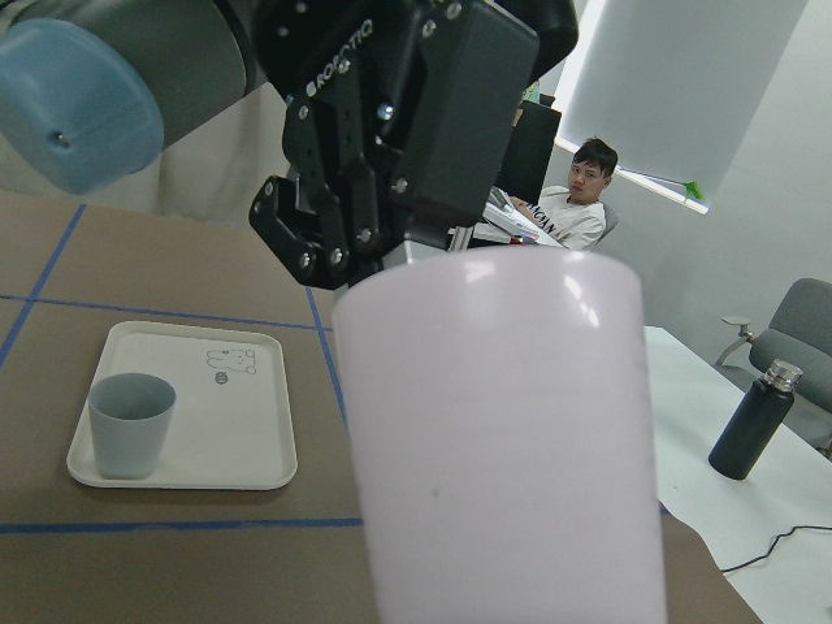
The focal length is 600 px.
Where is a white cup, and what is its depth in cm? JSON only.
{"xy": [131, 403], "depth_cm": 60.2}
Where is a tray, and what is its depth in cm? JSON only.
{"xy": [229, 441], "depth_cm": 67.7}
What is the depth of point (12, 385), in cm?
66.3
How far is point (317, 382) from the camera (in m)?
0.829
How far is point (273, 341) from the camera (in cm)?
87.5
